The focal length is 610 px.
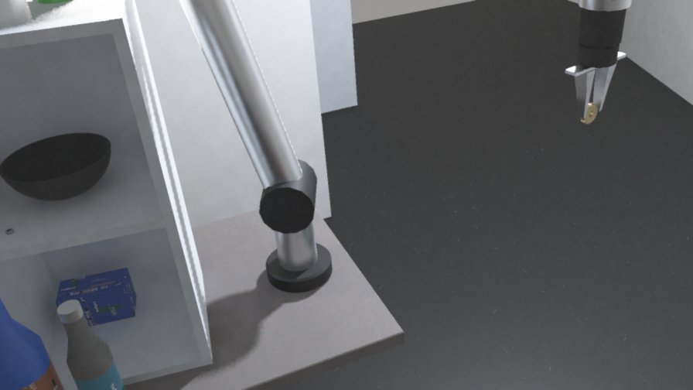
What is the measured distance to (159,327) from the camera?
1116 millimetres

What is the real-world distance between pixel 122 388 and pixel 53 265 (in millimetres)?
352

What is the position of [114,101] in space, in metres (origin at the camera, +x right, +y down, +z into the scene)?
(-0.398, -0.160, 1.047)

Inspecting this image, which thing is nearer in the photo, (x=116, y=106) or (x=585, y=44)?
(x=585, y=44)

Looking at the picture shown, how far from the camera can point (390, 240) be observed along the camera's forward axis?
2824mm

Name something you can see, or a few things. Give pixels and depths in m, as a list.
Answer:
- bottle [87,352]: 0.873 m
- box [101,295]: 1.105 m
- gear [590,114]: 1.067 m
- bowl [57,164]: 1.023 m

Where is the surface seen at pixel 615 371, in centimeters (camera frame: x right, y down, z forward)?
(91.8, 60.1, 209.0)

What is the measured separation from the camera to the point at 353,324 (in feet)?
3.642

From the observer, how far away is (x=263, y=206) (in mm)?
1099

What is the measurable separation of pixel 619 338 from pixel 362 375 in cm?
94.3

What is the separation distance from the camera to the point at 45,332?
1087 millimetres

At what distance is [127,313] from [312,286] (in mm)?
349

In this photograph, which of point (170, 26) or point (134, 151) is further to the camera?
point (170, 26)

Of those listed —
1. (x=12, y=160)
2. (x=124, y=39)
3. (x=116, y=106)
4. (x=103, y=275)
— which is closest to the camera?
(x=124, y=39)

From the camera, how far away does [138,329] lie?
111.7 cm

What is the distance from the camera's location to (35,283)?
3.568 ft

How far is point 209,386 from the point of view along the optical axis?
1011 mm

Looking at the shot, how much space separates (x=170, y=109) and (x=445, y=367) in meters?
1.453
